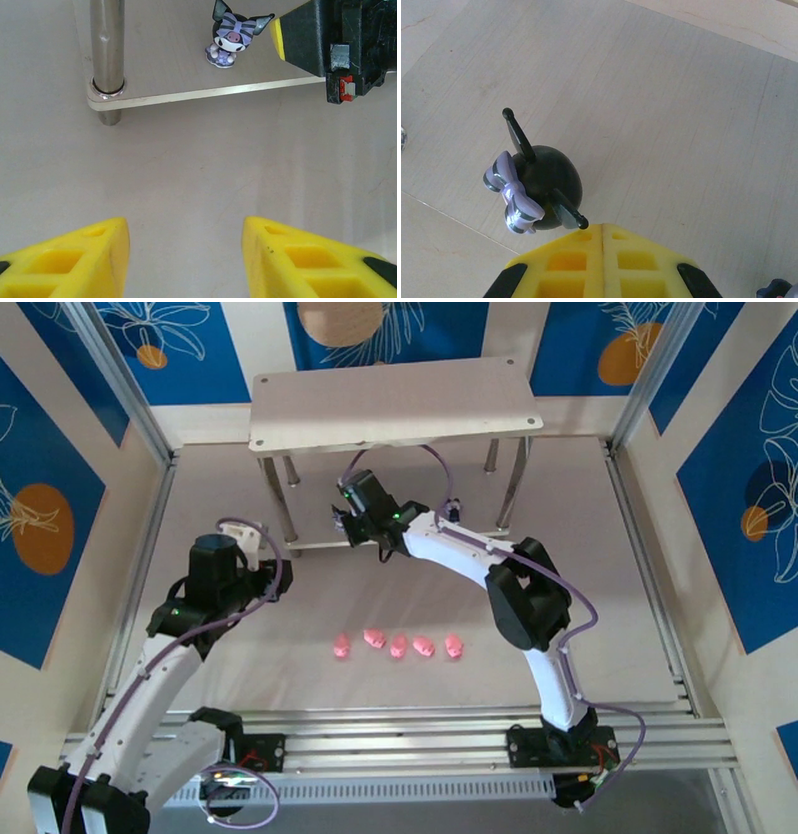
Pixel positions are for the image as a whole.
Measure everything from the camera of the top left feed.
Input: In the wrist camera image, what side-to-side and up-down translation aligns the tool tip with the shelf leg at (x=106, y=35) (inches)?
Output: left 2.0; up 1.9
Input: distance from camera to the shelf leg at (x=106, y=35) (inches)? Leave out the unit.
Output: 7.1
